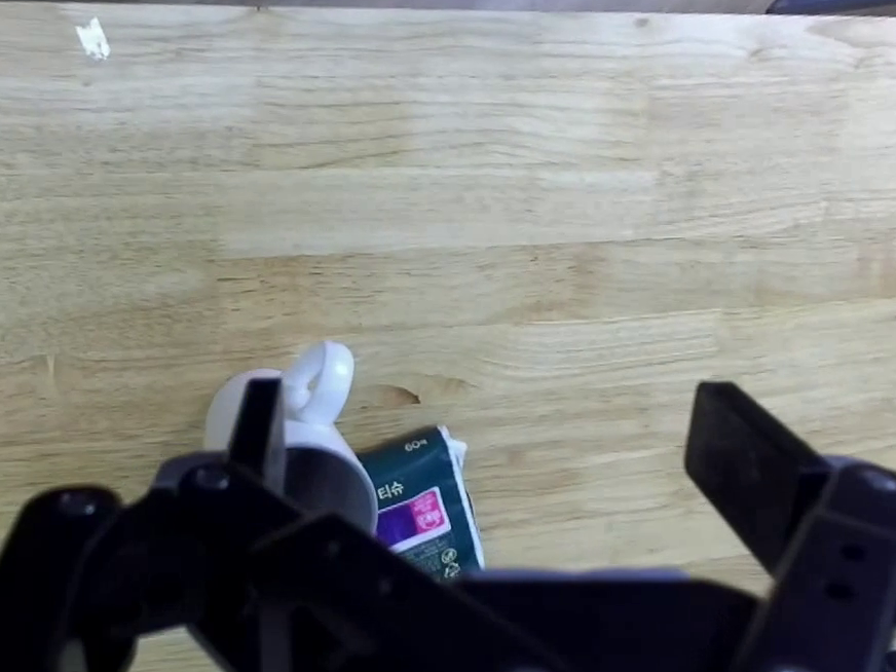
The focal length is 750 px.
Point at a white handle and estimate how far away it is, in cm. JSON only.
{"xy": [315, 406], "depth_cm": 36.6}
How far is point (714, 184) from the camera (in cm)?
49.9
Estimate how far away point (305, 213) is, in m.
0.45
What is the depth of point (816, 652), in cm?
7.3
